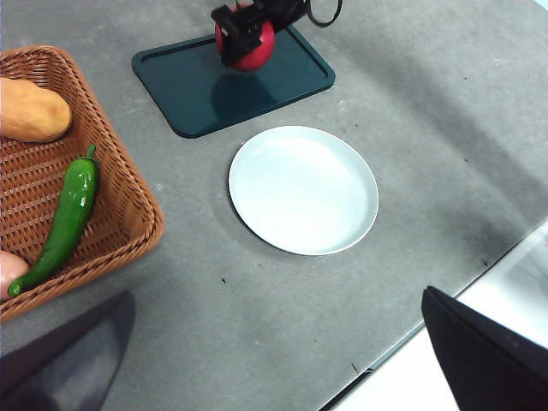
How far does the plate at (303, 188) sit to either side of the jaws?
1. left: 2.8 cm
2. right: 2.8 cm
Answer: 2
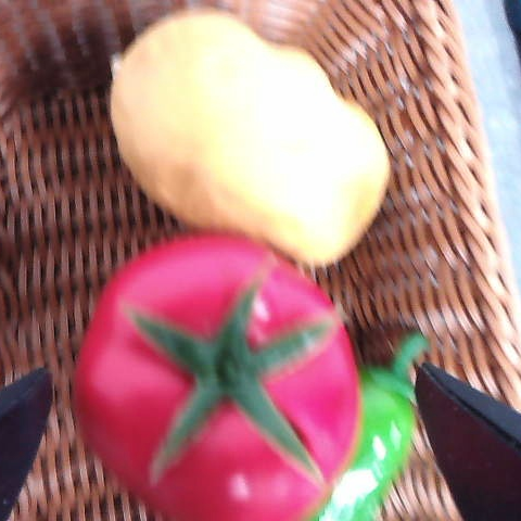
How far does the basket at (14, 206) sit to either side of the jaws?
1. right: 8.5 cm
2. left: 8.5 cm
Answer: 2
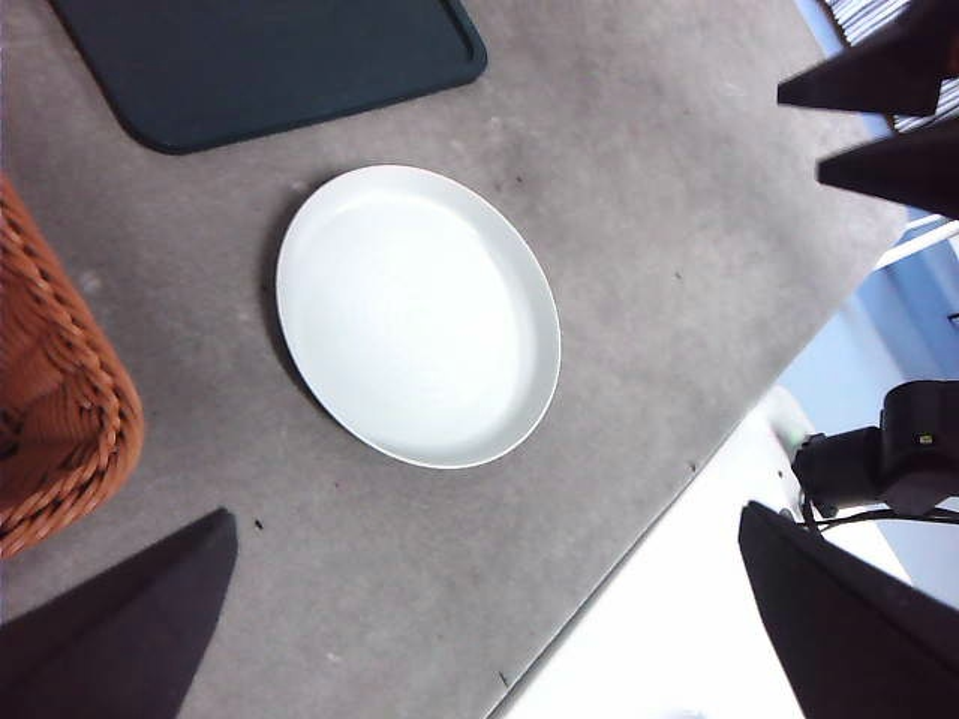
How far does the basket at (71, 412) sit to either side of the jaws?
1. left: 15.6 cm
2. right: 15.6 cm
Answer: 1
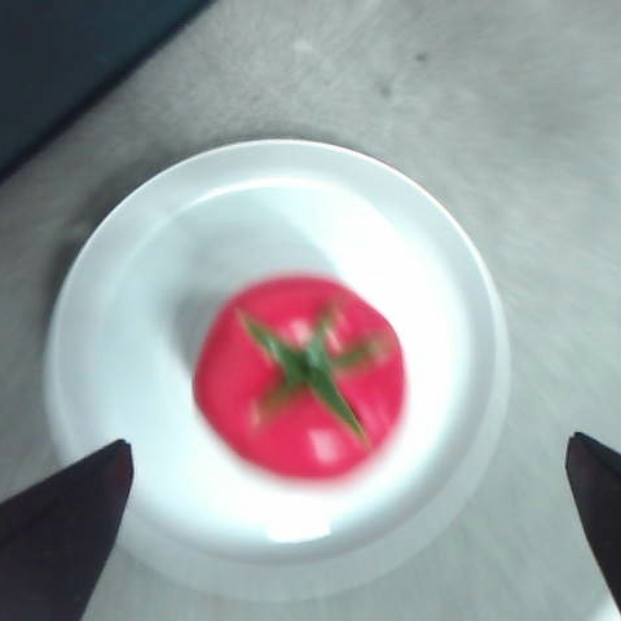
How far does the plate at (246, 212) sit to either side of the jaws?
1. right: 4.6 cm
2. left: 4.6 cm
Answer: 2
